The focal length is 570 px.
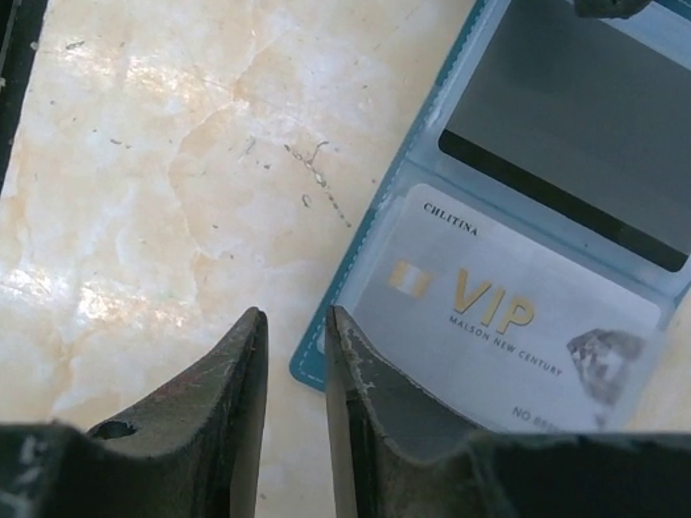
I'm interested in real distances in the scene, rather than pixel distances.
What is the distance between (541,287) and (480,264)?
20 mm

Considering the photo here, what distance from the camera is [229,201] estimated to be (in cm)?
17.8

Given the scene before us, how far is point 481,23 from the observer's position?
6.54 inches

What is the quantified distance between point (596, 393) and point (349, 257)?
85 millimetres

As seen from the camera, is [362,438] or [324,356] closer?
[362,438]

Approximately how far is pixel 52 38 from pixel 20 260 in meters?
0.070

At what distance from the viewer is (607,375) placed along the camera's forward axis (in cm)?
17.9

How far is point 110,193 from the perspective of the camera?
17.5 cm

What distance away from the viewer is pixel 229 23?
17.1cm

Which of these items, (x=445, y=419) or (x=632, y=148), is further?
(x=632, y=148)

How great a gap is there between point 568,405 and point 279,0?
15.1 centimetres

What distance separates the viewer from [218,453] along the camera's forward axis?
0.076 m

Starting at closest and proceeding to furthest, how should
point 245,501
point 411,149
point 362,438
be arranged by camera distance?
point 362,438 < point 245,501 < point 411,149

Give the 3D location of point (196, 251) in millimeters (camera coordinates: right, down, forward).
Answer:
(-47, -2, 179)

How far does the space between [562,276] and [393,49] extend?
86 millimetres

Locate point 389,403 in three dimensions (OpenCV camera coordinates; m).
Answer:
(0.006, 0.022, 0.088)

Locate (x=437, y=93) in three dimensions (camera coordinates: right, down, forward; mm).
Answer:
(28, -51, 176)

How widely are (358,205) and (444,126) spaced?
0.035 m

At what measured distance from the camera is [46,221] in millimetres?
174

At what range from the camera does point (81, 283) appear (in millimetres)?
177

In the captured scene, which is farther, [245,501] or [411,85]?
[411,85]

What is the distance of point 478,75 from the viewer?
166 mm

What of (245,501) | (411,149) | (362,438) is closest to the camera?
(362,438)
